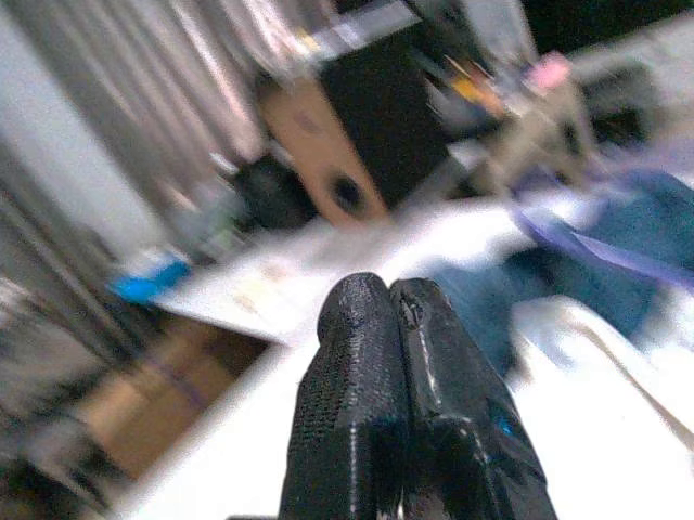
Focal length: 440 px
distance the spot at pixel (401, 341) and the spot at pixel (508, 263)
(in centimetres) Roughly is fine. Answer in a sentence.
The straight-line distance between the spot at pixel (401, 341) and the spot at pixel (508, 263) is 31 centimetres.
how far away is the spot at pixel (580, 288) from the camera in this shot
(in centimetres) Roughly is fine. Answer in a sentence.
The spot at pixel (580, 288) sits 33 centimetres from the camera.
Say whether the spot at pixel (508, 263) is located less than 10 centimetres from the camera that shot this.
no
